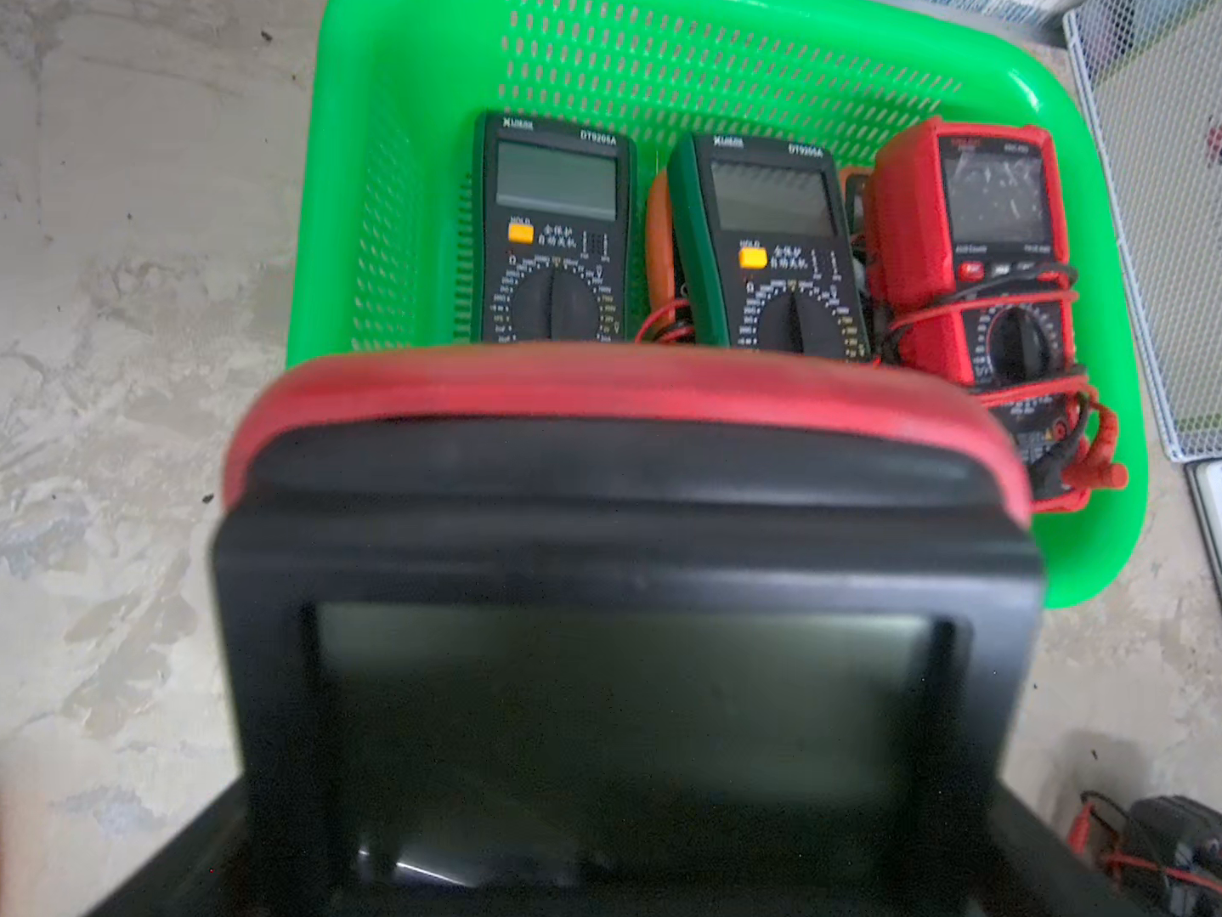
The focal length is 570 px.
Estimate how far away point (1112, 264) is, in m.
0.280
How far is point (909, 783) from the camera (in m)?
0.061
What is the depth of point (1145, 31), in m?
0.404
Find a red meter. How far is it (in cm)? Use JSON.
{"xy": [973, 257], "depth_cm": 24.4}
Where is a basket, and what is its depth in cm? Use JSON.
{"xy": [330, 143], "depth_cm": 19.9}
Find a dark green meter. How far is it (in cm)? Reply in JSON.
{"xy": [555, 231], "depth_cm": 27.9}
